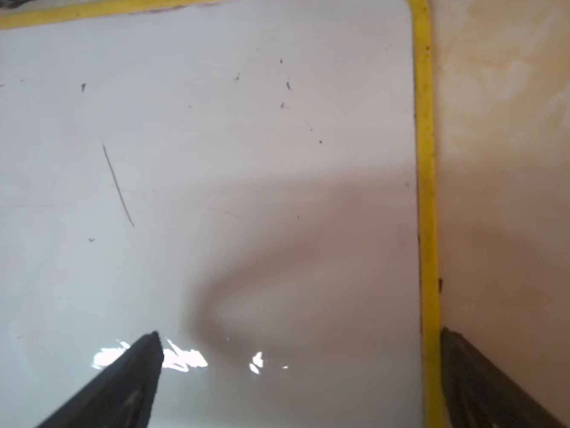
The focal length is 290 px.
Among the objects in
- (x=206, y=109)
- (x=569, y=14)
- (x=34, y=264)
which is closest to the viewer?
(x=569, y=14)

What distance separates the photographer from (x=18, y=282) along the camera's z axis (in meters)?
0.159

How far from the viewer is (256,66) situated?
0.389ft

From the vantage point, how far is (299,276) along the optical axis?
0.120 metres

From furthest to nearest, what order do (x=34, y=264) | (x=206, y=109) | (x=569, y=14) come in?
(x=34, y=264)
(x=206, y=109)
(x=569, y=14)

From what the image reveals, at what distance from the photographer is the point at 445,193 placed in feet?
0.327

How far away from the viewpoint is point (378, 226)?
10.8cm

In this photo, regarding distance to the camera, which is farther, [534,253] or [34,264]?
[34,264]

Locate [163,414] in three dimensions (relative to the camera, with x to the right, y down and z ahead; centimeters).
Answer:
(-5.9, 9.1, 15.0)

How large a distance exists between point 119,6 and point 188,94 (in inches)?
2.35

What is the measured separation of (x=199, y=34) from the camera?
0.126 m

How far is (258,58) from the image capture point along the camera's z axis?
11.8cm

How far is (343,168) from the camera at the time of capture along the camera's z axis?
11.0cm

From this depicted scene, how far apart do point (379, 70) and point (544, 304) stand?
9.1 centimetres

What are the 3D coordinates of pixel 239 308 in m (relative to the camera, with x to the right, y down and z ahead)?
(-0.019, 0.038, 0.131)

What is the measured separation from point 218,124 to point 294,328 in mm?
87

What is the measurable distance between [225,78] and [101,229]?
9.0 cm

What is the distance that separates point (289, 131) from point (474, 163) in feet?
0.222

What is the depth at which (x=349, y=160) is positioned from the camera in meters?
0.109

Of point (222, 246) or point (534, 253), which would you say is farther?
point (222, 246)

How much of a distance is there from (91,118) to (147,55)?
0.133 feet

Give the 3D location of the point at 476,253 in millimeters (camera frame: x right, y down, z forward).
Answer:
(66, 12, 97)

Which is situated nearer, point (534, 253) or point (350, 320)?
point (534, 253)
